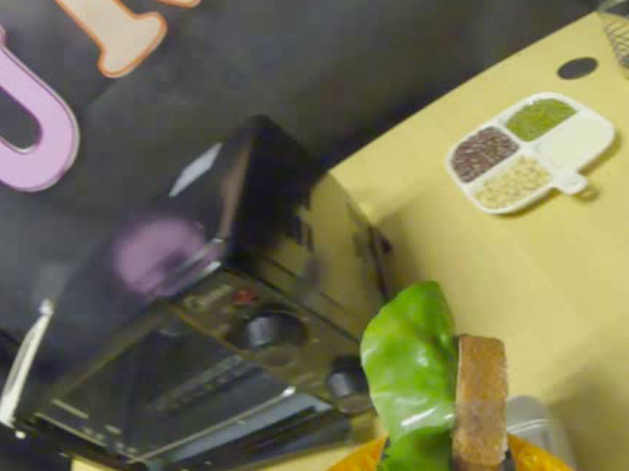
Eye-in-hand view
nearest to cam (the white divided tray at (532, 150)|pixel (405, 42)) ... the white divided tray at (532, 150)
farther one between pixel (337, 9) and the black toaster oven at (203, 320) ... pixel (337, 9)
closer to viewer pixel (383, 112) vs pixel (484, 432) ... pixel (484, 432)
sensor-to-pixel (588, 7) distance ... 54.3 cm
pixel (163, 41) depth (from camera) ... 59.7 cm
